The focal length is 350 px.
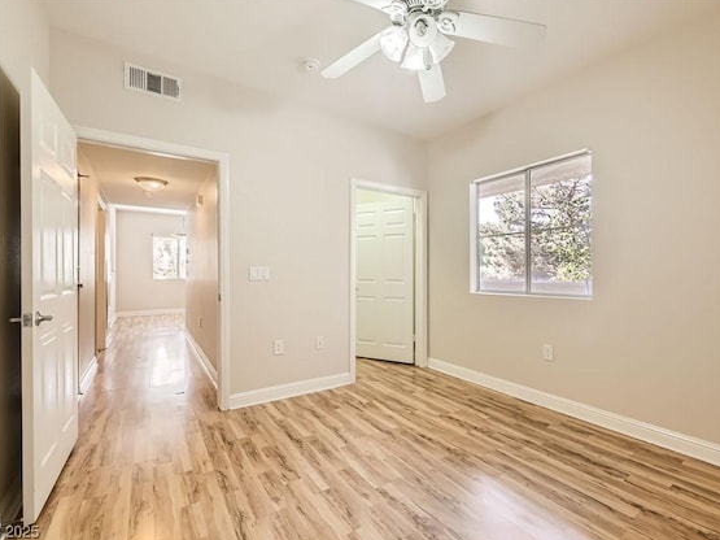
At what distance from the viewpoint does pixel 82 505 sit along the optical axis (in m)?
1.78

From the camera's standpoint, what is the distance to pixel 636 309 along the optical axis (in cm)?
229

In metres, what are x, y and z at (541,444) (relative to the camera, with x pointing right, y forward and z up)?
(1.19, 2.23, -1.13)

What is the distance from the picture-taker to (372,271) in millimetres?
4529

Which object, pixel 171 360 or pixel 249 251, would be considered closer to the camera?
pixel 249 251

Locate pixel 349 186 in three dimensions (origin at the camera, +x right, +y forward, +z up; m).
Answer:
(-0.09, 3.54, 0.84)

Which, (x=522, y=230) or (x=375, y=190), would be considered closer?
(x=522, y=230)

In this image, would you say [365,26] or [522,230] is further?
[522,230]

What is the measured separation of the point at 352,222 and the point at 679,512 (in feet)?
9.82

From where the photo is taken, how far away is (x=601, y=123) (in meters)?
2.48

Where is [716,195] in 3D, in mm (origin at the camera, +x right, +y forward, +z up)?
(2098, 1946, 440)

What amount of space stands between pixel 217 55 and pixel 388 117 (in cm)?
159

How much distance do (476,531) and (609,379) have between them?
163 cm

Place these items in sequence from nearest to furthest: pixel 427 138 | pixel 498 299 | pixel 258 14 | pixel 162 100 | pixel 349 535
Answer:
pixel 349 535
pixel 258 14
pixel 162 100
pixel 498 299
pixel 427 138

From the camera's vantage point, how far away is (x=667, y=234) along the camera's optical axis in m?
2.15

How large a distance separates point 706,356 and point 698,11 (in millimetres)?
2045

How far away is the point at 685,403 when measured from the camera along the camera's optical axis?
2.07m

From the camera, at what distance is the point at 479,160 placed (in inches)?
135

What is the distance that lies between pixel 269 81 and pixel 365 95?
2.62 ft

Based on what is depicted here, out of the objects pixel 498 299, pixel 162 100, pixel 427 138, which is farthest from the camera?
pixel 427 138

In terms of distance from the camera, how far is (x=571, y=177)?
2727 mm

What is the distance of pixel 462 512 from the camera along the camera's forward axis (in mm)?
1635

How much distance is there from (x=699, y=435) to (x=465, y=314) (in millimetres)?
1931
